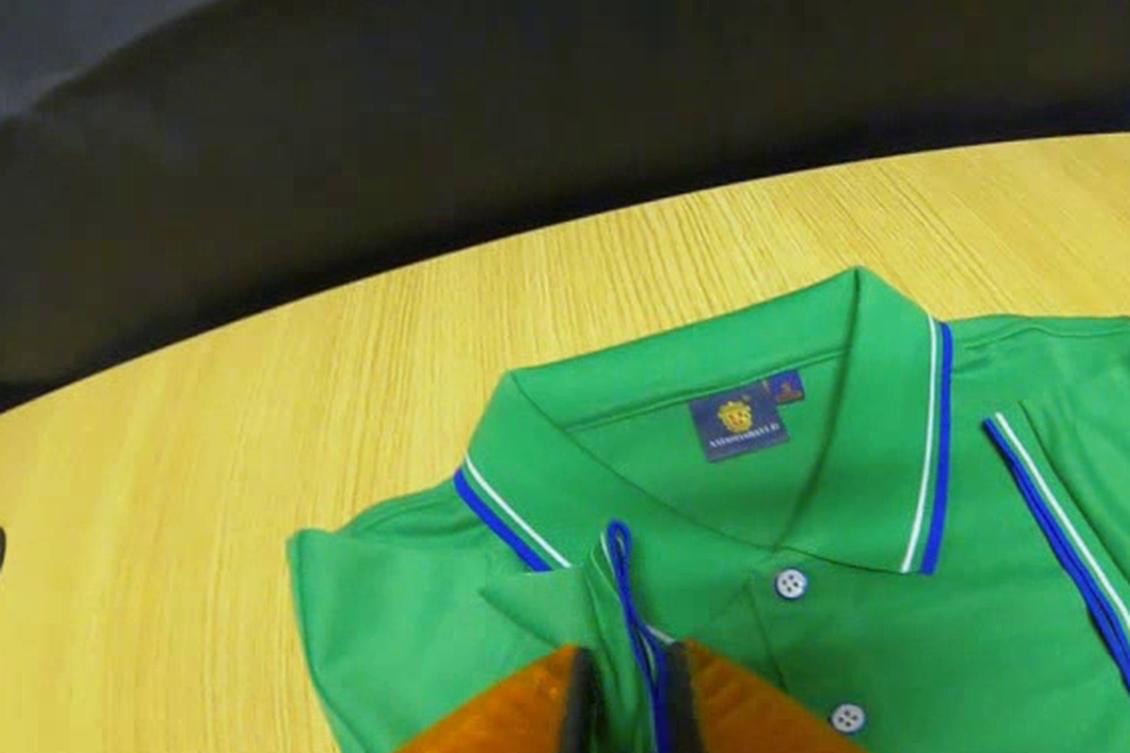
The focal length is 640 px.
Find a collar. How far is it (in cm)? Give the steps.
Pixel: (542, 486)
Opposite edges: (482, 418), (949, 420)
Size in the image = √((949 − 482)² + (420 − 418)²) = 467 px
Actual size ≈ 15.3 cm
Distance from the camera = focal length × actual size / size in the image = 640 × 15.3 / 467 = 21.0 cm
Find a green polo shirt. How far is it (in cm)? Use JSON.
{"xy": [951, 516], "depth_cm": 16.6}
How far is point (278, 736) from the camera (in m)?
0.15
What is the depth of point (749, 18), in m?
0.23
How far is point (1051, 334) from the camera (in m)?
0.20
